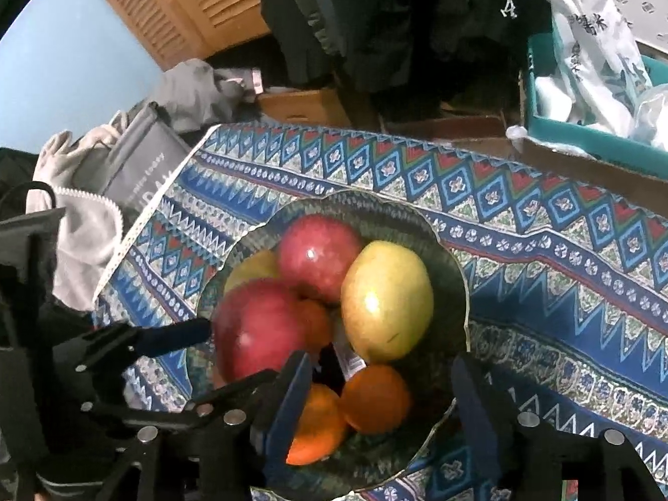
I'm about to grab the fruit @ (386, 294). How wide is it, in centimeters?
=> 5.8 cm.
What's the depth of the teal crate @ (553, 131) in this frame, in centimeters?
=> 29.7 cm.
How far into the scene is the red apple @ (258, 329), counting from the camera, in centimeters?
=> 15.5 cm.
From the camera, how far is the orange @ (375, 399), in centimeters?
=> 18.0 cm.
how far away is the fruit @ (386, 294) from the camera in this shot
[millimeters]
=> 185 mm.
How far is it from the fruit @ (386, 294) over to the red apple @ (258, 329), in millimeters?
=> 77 mm.
